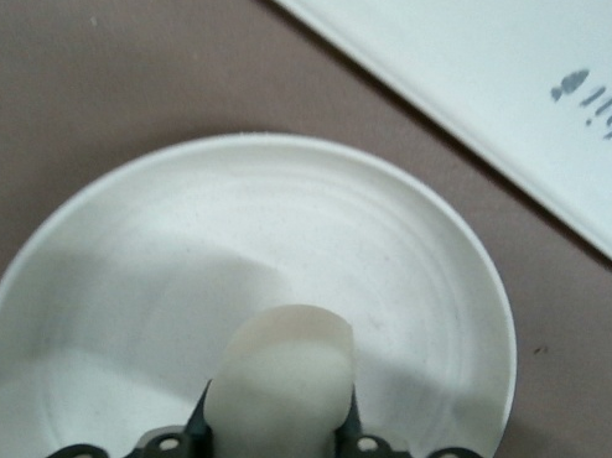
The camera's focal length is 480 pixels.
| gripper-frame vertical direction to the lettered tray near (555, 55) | up |
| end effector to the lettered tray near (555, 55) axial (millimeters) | 25 |
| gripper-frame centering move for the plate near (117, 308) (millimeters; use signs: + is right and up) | (-61, 38) |
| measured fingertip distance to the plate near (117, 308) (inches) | 3 |
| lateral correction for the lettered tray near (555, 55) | right |
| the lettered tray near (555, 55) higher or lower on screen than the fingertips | higher |
